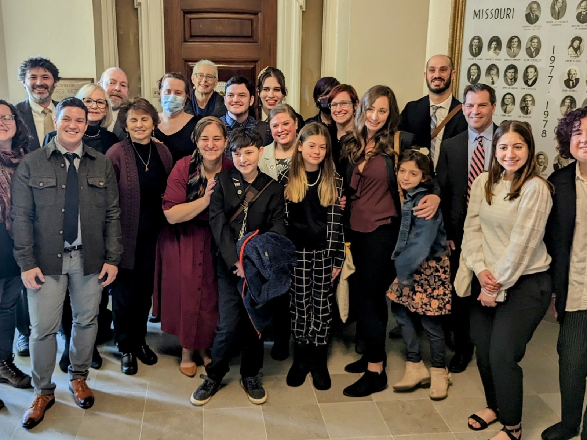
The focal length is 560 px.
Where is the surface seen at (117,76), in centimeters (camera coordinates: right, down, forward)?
(-104, -85, 332)

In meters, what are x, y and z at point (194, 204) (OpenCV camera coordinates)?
(-0.47, -0.07, 2.68)

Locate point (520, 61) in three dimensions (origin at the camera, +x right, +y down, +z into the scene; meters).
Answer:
(1.53, -1.07, 3.82)

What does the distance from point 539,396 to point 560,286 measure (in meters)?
0.86

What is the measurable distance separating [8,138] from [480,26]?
3.17m

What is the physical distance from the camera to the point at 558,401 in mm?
2806

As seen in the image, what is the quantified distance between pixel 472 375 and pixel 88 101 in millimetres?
2496

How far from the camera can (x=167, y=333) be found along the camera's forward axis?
3294 millimetres

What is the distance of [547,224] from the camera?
2.30m

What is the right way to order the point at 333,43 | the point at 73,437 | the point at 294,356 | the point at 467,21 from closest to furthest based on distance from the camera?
the point at 73,437 → the point at 294,356 → the point at 467,21 → the point at 333,43

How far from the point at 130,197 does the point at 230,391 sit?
3.56 feet

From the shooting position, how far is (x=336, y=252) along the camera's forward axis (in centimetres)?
279

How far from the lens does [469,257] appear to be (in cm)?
248

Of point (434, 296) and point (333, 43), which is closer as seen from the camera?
point (434, 296)

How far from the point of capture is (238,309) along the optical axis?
2.68 meters

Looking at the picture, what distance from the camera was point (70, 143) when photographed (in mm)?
2428

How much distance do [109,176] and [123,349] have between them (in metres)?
1.02

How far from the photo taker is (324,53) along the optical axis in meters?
5.00

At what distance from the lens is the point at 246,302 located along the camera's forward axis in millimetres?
2603

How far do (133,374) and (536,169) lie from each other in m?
2.20

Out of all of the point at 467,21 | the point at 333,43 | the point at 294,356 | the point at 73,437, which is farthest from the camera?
the point at 333,43

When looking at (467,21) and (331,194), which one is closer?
(331,194)

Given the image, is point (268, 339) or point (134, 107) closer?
point (134, 107)
